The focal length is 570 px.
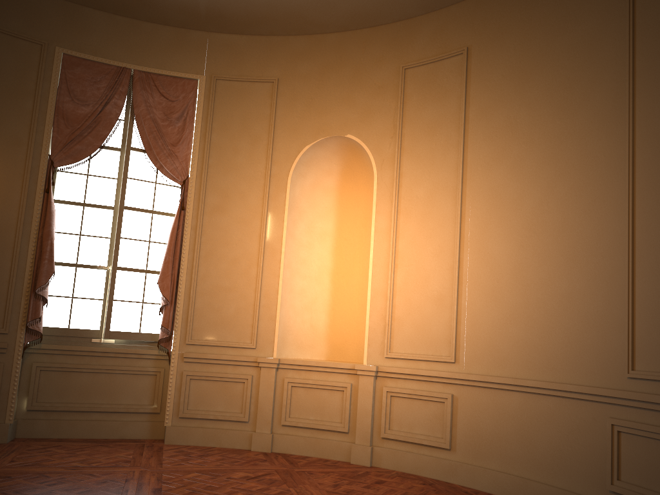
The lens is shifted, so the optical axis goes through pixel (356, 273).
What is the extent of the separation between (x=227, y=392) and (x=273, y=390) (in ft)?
1.57

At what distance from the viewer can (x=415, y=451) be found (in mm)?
4933

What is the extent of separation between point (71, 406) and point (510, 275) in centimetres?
431

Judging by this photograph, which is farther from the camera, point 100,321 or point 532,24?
point 100,321

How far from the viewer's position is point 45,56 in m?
5.50

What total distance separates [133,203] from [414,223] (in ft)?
9.46

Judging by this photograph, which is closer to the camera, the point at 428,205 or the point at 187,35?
the point at 428,205

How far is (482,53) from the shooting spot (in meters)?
5.04

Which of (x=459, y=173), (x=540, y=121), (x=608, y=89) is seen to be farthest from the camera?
(x=459, y=173)

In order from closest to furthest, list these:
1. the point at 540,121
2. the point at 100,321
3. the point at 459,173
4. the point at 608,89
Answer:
the point at 608,89 → the point at 540,121 → the point at 459,173 → the point at 100,321

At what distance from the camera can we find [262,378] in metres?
5.55

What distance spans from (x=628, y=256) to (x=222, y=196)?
3.88 meters

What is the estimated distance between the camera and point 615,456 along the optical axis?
11.7 ft

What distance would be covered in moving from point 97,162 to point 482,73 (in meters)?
3.90

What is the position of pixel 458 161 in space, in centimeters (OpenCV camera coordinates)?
(90, -99, 505)

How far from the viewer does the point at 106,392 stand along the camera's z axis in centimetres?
567

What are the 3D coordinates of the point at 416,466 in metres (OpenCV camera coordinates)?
(0.51, 1.65, 4.87)

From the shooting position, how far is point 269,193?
584cm

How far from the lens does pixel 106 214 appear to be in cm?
583

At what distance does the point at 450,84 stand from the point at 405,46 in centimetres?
71

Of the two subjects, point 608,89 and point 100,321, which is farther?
point 100,321

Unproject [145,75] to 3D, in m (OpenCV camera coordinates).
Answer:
(-2.18, -2.05, 5.91)

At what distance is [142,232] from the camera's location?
231 inches
